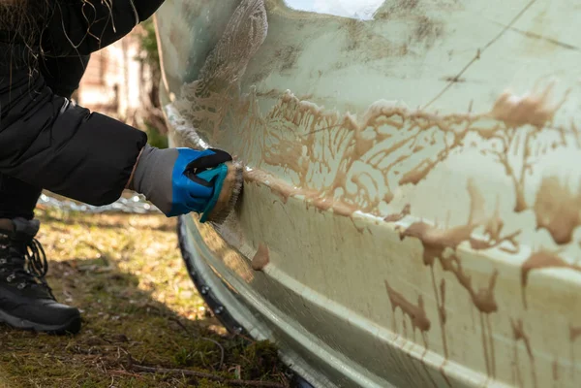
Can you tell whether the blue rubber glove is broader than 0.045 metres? yes
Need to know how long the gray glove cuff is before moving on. 0.10 metres
